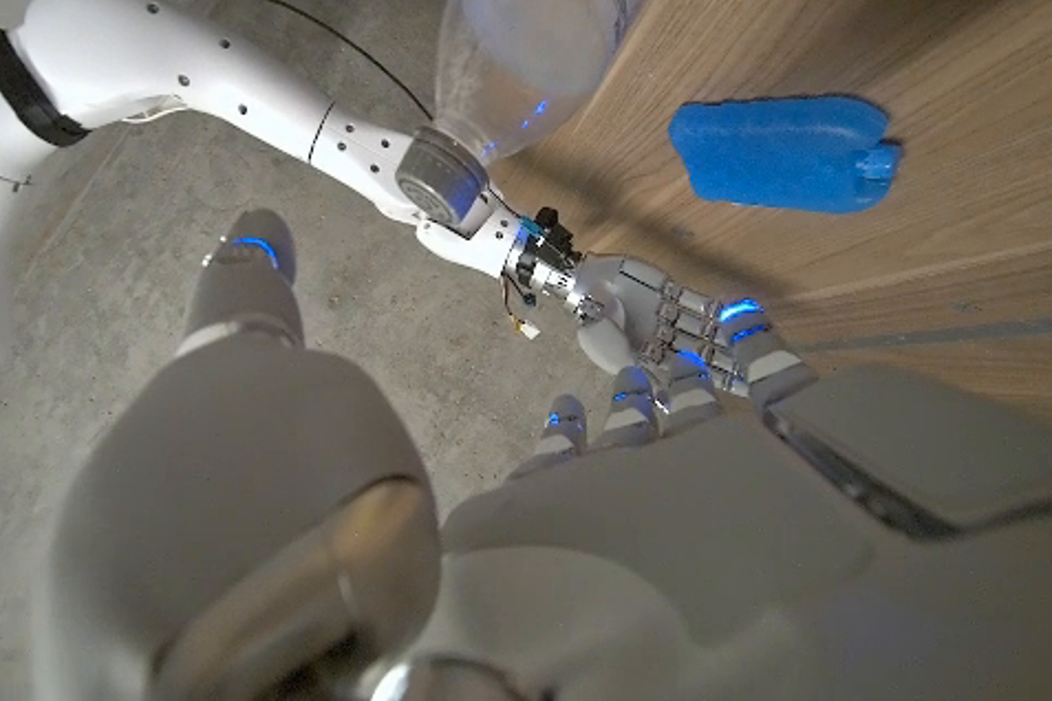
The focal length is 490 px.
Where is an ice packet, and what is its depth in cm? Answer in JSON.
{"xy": [784, 151], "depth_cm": 32.7}
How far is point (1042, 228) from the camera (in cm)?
29.6
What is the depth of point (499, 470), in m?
0.975
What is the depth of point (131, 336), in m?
0.928
